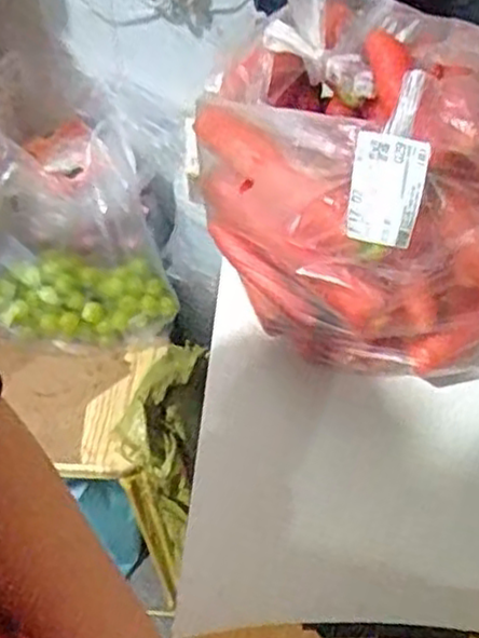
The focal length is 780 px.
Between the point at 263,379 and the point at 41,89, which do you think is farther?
the point at 41,89

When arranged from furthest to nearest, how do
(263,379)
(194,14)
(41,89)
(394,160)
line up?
1. (41,89)
2. (194,14)
3. (263,379)
4. (394,160)

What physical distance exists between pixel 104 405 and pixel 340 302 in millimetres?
688

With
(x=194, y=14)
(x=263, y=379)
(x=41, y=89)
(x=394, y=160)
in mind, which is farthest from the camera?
(x=41, y=89)

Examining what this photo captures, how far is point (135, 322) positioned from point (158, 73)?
349mm

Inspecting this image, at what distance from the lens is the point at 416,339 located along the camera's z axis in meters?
0.549

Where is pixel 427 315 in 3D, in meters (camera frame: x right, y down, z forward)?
(0.134, -0.002, 0.544)

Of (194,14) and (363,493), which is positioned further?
(194,14)

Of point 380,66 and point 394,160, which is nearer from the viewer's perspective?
point 394,160

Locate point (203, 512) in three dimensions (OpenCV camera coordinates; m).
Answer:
(-0.025, 0.134, 0.530)

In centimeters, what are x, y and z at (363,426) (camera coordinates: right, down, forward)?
(9.4, 8.2, 58.2)

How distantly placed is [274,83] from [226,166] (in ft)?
0.351

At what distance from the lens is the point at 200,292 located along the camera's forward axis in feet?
4.119

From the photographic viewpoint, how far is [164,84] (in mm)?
1140

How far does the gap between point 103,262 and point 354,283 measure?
0.681 metres

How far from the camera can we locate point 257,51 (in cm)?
66.7

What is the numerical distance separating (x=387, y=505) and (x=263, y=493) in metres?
0.089

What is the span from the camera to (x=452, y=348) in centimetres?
55.8

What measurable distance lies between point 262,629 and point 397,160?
1.031ft

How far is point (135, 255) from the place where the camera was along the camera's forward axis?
1.149 meters

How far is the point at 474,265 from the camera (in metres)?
0.559

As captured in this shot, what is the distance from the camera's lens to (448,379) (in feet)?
1.962

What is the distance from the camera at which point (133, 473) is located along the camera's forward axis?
107.8 centimetres
